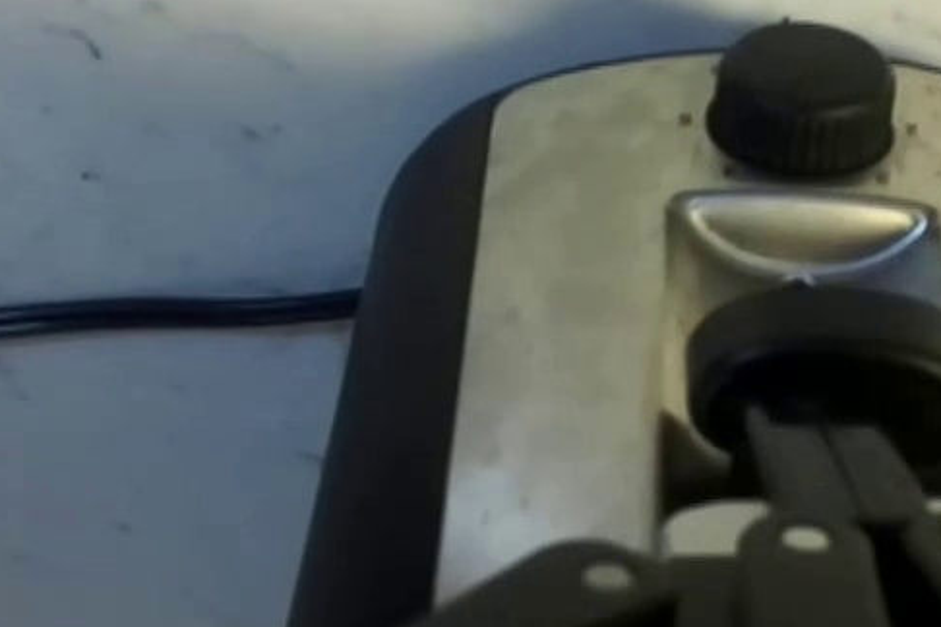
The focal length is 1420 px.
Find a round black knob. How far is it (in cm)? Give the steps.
Position in the image: (804, 80)
Edge pixels: (713, 99), (891, 99)
Apparent span = 891 − 713 = 178 px
True span ≈ 2.7 cm
Depth = focal length × true span / apparent span = 1420 × 2.7 / 178 = 21.5 cm
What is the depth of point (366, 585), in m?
0.182
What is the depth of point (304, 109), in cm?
27.6
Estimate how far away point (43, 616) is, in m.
0.402
